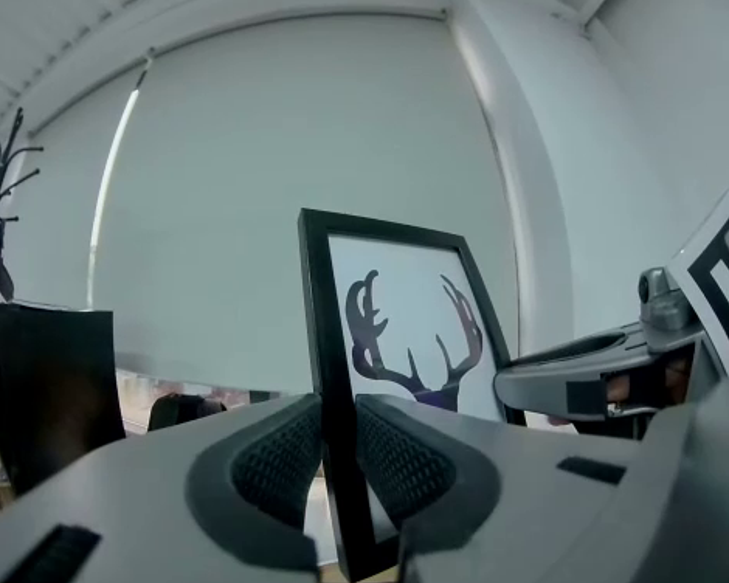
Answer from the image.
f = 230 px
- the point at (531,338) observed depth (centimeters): 72.6
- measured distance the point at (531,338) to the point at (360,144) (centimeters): 89.4
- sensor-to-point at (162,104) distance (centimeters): 67.2
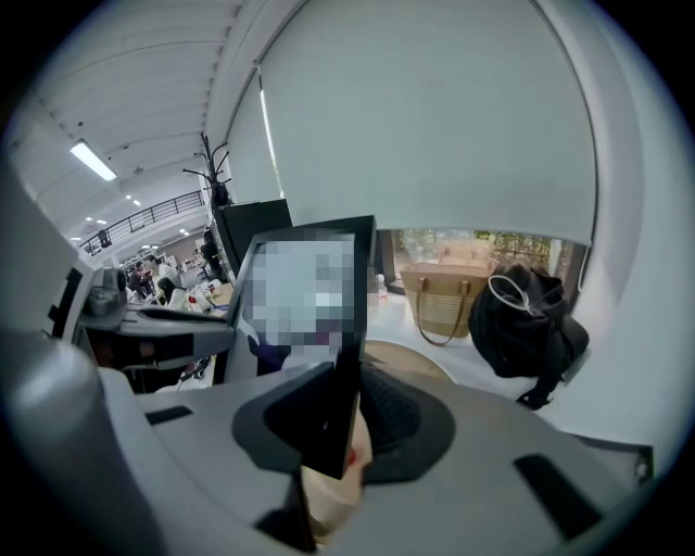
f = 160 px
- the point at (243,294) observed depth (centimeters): 15.1
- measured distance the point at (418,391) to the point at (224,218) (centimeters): 87.9
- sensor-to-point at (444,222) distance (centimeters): 53.1
